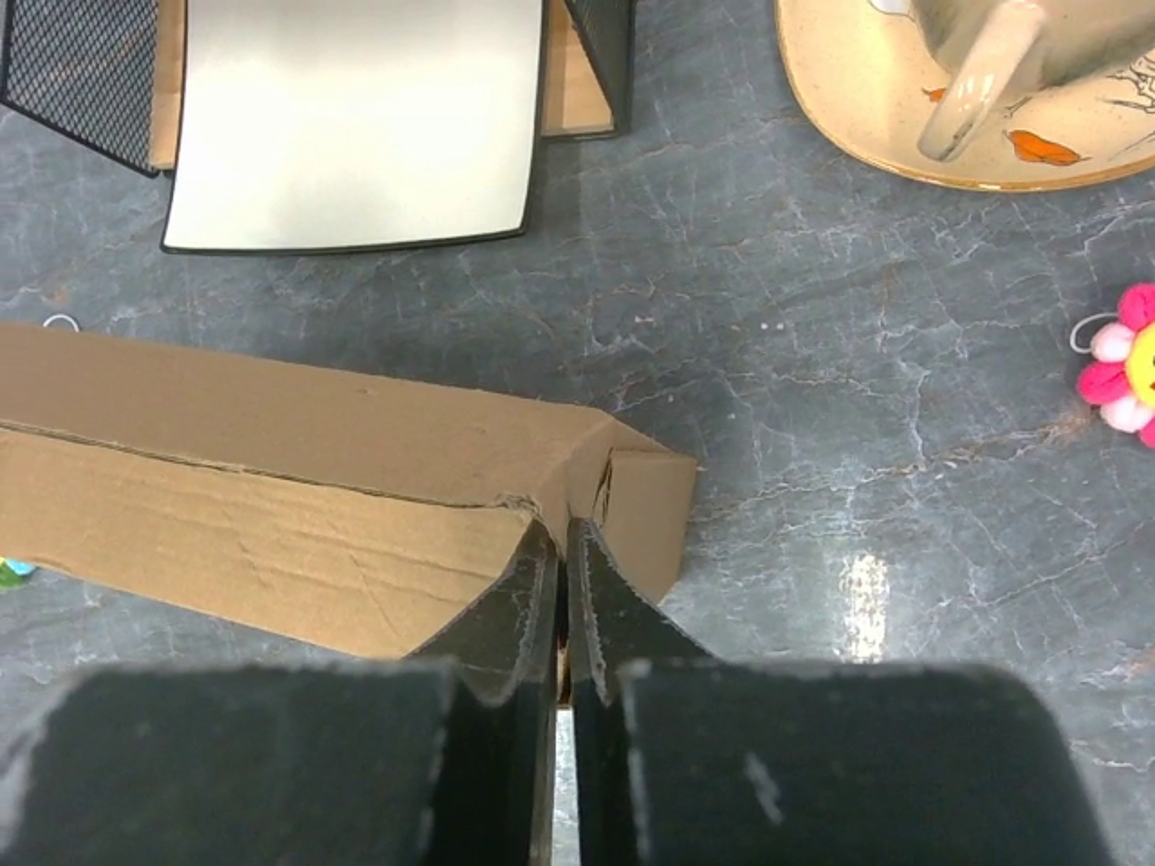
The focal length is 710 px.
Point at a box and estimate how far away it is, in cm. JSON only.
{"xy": [334, 509], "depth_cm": 16.6}
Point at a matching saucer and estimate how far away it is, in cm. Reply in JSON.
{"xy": [868, 85], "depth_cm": 31.2}
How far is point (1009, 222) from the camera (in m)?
0.306
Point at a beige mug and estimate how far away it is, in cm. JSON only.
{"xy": [1004, 49], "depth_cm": 23.2}
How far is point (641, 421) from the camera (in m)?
0.347
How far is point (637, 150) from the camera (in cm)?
35.3
